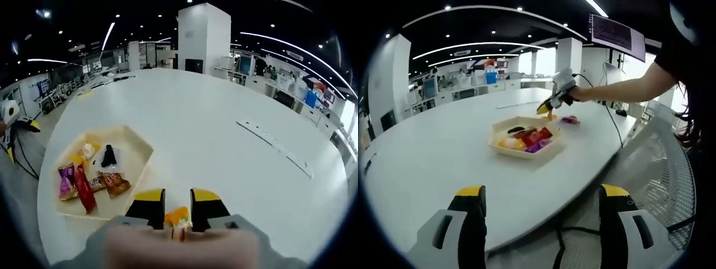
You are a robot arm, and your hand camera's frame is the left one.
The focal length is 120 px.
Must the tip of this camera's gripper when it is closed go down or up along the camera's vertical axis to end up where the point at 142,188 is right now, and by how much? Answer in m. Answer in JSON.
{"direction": "down", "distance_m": 0.022}

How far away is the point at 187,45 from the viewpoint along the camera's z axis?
2.359 meters

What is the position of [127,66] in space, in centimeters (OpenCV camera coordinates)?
(-267.1, -371.8, 502.1)

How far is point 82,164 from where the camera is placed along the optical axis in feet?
0.521

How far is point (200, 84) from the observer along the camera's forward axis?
25.42 inches

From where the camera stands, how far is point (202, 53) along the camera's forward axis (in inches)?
85.48

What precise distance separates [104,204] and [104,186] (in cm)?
2.8

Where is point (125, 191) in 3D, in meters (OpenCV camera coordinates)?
(-0.077, 0.080, 0.146)

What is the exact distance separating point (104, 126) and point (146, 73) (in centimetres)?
100.4

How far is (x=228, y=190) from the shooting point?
157mm

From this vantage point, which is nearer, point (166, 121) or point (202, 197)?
point (202, 197)

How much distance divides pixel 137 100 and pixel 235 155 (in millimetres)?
397

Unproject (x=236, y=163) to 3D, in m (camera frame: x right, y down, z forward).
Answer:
(0.111, 0.049, 0.198)

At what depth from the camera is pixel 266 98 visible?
572 millimetres

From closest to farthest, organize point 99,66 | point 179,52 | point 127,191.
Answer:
point 127,191 → point 179,52 → point 99,66

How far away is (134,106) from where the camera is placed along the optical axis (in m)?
0.388

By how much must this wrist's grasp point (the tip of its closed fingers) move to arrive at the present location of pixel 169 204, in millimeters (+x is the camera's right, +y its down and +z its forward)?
(-23, 37, 15)

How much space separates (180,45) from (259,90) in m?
2.336

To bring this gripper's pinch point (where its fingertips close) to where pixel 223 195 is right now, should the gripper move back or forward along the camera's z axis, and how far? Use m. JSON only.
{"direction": "forward", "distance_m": 0.023}

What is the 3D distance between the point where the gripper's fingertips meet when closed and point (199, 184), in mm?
50

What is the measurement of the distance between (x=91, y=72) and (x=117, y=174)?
7.056 meters

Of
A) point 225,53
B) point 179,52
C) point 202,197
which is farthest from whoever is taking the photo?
point 179,52

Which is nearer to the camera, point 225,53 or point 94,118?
point 94,118

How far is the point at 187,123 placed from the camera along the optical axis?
301mm

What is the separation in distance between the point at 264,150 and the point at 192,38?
10.162ft

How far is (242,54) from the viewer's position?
158.4cm

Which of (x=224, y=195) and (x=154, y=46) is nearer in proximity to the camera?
(x=224, y=195)
